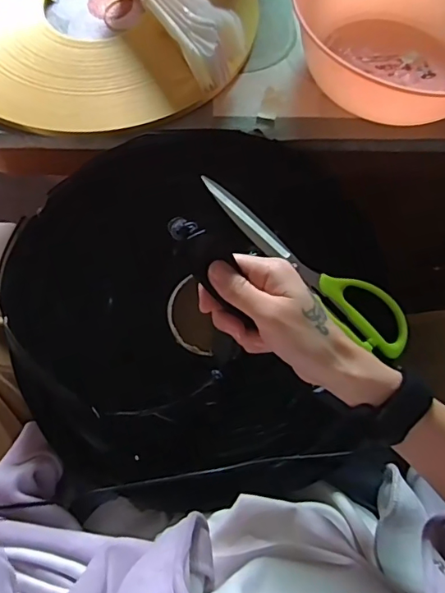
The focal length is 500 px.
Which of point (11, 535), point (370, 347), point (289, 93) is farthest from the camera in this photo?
point (289, 93)

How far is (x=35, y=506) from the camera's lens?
427mm

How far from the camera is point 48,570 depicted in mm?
386

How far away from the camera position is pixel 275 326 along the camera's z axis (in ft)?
1.06

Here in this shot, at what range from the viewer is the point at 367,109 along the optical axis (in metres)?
0.53

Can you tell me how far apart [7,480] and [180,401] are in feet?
0.54

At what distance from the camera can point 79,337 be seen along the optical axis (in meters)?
0.45

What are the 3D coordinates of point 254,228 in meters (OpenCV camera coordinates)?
(0.031, -0.067, 0.486)

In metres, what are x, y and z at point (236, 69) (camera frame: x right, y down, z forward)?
(0.016, -0.253, 0.546)

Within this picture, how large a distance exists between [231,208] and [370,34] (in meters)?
0.29

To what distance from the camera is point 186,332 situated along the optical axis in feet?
1.53

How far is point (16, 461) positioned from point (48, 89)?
0.38 metres

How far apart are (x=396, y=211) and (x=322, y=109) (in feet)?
1.07

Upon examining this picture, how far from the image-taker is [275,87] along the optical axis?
540mm

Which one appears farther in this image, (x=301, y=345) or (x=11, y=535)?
(x=11, y=535)

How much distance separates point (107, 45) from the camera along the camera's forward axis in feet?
1.79

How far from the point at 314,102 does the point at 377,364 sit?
0.32 m

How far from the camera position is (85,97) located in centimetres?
51.0

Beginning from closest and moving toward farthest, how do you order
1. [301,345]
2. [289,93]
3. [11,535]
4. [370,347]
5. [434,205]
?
[301,345] < [11,535] < [370,347] < [289,93] < [434,205]

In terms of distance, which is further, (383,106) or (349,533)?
(383,106)

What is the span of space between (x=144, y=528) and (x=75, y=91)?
437 mm

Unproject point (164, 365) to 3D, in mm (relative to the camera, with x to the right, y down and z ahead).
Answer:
(-54, 63, 458)

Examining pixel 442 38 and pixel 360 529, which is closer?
pixel 360 529
